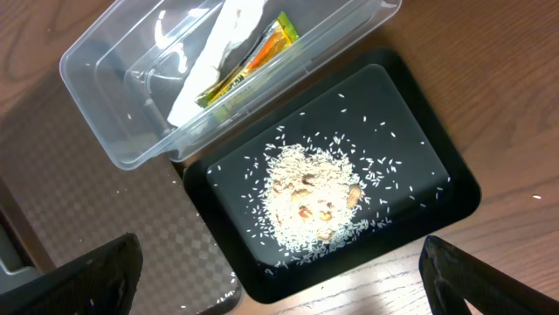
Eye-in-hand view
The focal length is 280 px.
What distance along the pointing axis separates the jaws from the black tray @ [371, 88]?
approx. 0.238 metres

In the wrist camera, up or down from the end effector centerline, how far is the black tray?
0.010 metres up

Where does the black tray sit, left or right, with respect to the gripper?
right

